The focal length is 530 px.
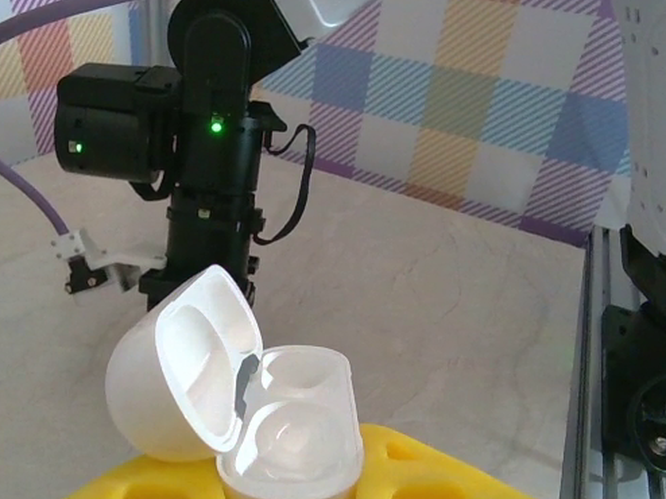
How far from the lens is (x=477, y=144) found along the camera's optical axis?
2.522 feet

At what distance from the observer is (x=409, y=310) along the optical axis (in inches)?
20.60

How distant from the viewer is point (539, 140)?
73.6 cm

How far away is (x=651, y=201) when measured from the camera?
379mm

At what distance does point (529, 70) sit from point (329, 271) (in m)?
0.387

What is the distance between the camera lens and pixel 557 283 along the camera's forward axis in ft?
1.992

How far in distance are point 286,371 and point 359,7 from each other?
248 mm

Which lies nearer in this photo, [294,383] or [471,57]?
[294,383]

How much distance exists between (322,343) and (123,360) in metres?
0.400

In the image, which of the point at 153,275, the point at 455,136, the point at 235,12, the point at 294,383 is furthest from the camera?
the point at 455,136

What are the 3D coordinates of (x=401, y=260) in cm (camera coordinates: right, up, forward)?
(7.5, -1.3, 60.1)

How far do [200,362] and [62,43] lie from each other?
80.8 centimetres

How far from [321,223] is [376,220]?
2.93 inches

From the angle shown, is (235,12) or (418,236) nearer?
(235,12)

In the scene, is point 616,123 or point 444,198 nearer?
point 616,123

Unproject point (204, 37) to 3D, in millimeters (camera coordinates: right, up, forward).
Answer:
(-67, 110, 272)

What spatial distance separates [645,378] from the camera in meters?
0.447

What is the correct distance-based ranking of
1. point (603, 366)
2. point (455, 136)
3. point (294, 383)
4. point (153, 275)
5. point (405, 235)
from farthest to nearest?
point (455, 136) > point (405, 235) > point (603, 366) > point (153, 275) > point (294, 383)

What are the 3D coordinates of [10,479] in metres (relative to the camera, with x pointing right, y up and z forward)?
(-0.201, -0.144, 0.308)

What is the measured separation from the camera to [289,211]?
67.1cm

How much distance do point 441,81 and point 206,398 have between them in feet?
2.434

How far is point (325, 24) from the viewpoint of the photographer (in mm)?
286

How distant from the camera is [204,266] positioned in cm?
33.6
